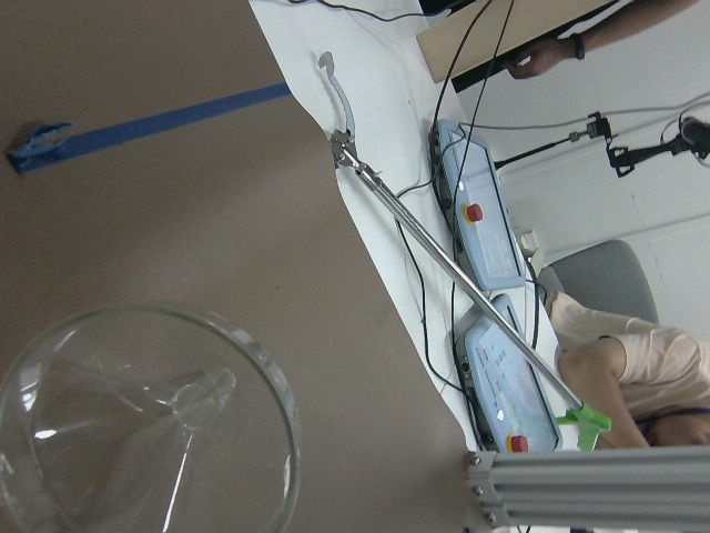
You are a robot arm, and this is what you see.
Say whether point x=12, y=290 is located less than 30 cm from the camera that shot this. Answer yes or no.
Yes.

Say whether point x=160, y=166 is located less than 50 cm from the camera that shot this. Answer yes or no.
Yes.

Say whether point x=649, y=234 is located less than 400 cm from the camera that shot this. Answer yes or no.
Yes.

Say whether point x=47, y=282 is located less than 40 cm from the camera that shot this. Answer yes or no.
Yes.

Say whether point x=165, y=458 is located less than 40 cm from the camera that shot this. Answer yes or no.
Yes.

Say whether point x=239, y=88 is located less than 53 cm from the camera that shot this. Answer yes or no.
Yes.

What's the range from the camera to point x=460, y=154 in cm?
86.3

